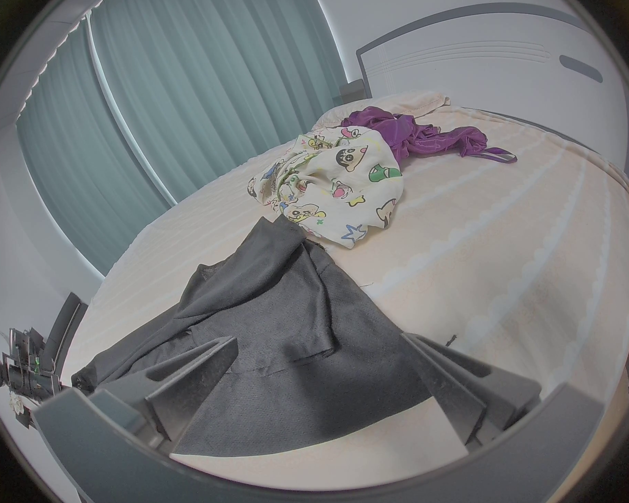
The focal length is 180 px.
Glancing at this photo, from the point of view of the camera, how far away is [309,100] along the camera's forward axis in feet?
3.92

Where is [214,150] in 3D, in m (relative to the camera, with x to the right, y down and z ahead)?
(-0.803, -0.808, 1.186)

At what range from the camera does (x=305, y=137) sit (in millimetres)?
290

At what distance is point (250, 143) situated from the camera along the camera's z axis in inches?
49.29

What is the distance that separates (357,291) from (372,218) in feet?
0.25

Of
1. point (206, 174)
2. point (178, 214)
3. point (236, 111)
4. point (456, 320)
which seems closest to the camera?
point (456, 320)

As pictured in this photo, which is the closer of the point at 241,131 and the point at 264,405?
the point at 264,405

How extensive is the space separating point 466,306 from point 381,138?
24.0cm

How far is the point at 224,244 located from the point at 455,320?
34.4 cm

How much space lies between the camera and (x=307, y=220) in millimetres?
200

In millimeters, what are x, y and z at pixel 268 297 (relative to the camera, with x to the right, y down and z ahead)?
(-48, 48, 176)

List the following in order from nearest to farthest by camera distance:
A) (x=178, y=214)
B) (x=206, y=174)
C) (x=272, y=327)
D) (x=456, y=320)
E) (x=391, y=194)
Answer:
1. (x=456, y=320)
2. (x=272, y=327)
3. (x=391, y=194)
4. (x=178, y=214)
5. (x=206, y=174)

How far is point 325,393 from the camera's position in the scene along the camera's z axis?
0.10m

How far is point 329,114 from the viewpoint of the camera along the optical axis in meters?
0.89

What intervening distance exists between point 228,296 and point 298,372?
111 millimetres

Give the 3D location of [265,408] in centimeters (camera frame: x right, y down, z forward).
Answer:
(-3.7, 11.9, 10.5)

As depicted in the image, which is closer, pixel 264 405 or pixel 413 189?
pixel 264 405

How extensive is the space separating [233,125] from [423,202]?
150.5 cm

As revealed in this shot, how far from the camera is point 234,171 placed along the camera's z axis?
3.084 ft

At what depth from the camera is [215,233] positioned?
0.36m

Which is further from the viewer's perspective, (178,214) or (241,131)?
(241,131)

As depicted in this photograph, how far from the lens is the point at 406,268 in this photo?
0.15m

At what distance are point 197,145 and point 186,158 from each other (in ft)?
0.47
